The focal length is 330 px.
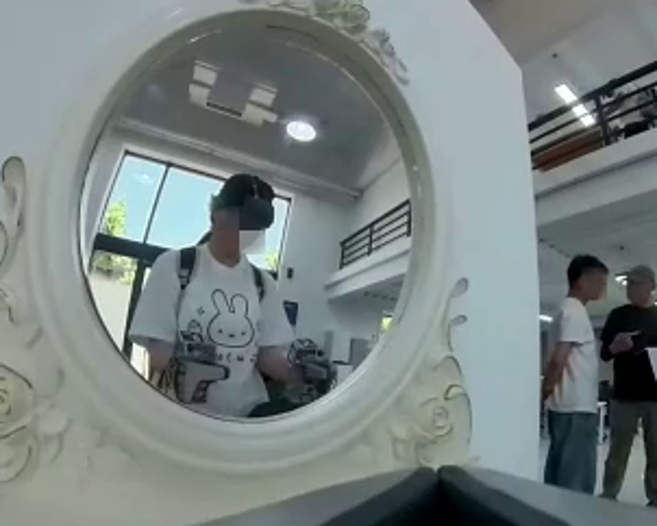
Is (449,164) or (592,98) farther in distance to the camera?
(592,98)

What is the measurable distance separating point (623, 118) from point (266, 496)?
12.358ft

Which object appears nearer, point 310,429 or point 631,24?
point 310,429

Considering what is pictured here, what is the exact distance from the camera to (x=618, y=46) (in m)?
2.53

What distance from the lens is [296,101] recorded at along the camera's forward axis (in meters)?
0.51

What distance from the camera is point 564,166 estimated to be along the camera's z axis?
2.41 metres

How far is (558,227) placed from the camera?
269.2cm

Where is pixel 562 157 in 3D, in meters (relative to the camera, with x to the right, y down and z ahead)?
(2.278, -1.159, 2.716)

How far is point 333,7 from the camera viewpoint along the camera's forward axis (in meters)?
0.48

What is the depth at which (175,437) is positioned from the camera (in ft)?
0.97

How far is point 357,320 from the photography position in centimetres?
45.7

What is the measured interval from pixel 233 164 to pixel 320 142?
0.458 feet

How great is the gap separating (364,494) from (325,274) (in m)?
0.39

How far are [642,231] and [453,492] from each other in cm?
390.4

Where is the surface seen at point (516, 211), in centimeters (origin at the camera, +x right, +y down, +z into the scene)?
(44.2, -13.5, 70.0)

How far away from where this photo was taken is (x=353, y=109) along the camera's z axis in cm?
54.2

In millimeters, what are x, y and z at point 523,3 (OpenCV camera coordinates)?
(2296, -3630, 3326)

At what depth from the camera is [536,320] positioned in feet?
2.15

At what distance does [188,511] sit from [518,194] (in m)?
0.88

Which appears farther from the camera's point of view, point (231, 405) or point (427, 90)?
point (427, 90)

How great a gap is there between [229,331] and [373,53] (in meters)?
0.48

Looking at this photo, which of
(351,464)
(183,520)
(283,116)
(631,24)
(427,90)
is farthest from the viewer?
(631,24)

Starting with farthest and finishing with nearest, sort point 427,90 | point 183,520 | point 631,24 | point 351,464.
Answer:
1. point 631,24
2. point 427,90
3. point 351,464
4. point 183,520
